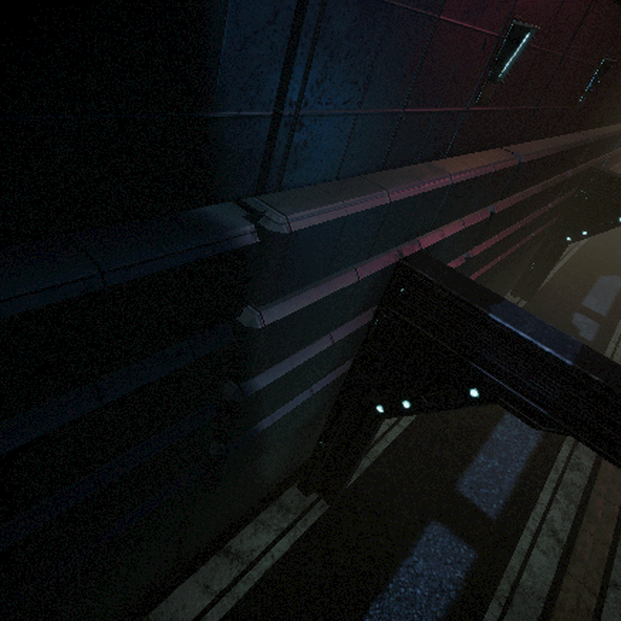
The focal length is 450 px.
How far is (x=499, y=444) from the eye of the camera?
10.8 metres

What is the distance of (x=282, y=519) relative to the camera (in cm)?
787

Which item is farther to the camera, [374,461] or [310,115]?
[374,461]

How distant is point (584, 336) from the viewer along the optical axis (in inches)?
634

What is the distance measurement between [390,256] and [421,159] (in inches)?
45.9

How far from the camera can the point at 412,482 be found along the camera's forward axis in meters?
9.26

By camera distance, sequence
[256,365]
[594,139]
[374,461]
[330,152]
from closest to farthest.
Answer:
1. [330,152]
2. [256,365]
3. [374,461]
4. [594,139]

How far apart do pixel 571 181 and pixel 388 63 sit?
1182 cm

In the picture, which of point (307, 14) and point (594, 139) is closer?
point (307, 14)

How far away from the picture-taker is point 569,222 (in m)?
15.1

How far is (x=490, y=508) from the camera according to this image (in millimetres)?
9325

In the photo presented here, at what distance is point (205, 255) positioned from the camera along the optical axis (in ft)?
9.25

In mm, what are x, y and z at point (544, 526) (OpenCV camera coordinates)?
(4544, 4191, 9352)

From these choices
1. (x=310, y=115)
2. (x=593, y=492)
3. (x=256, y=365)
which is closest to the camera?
(x=310, y=115)

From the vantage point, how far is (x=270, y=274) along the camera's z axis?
358cm

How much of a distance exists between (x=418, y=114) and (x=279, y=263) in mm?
2147

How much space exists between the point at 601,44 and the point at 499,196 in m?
3.35

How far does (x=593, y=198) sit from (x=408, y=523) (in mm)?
11785

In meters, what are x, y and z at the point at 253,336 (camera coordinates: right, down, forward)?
(-0.51, 0.22, 3.95)

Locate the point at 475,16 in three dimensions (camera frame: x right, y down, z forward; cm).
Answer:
(149, -269, 412)

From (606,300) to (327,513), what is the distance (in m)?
16.3

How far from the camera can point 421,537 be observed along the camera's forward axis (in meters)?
8.37

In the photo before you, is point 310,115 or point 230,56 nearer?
point 230,56
